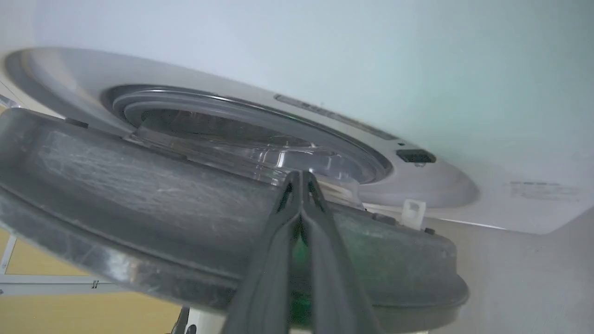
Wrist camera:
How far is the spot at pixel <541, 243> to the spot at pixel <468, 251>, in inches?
5.0 in

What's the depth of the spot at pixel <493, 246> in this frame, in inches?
18.5 in

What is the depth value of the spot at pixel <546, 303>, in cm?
39.0 cm

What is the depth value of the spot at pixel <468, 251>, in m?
0.495 m

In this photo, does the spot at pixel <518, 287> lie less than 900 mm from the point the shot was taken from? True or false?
true

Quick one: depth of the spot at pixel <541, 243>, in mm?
418 mm

